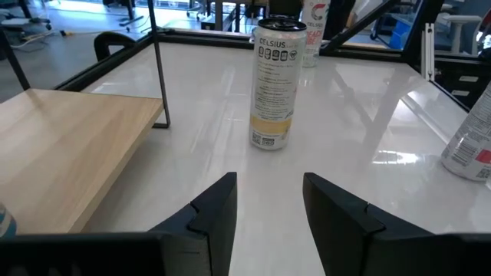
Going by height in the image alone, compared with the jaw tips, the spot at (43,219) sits lower.
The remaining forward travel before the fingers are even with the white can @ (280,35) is 17.5 cm.
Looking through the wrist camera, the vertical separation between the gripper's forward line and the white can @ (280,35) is 6.9 cm up.
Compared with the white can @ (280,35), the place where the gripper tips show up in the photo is lower.
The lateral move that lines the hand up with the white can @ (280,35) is 2.2 cm right.
